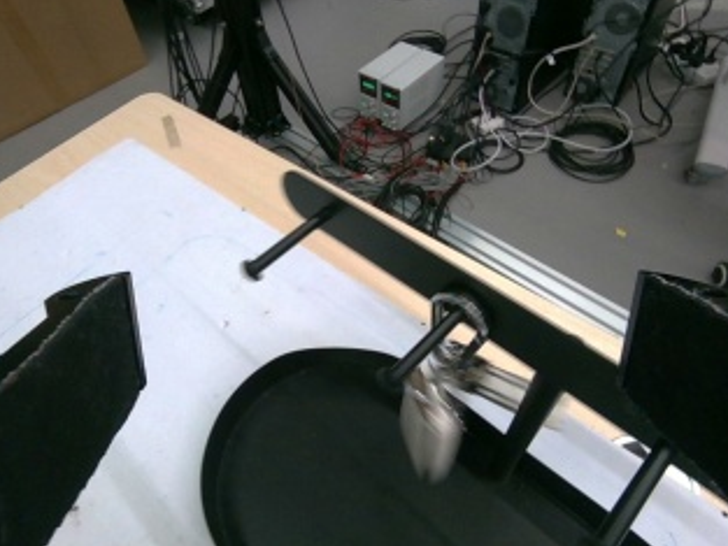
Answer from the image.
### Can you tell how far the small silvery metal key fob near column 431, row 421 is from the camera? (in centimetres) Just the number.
21.4

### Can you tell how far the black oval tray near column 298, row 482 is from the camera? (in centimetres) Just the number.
31.0

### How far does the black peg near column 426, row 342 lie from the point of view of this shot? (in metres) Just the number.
0.158

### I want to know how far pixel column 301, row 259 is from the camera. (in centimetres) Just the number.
41.8

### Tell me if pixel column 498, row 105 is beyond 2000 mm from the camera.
No.

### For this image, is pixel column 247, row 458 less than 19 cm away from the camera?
No.

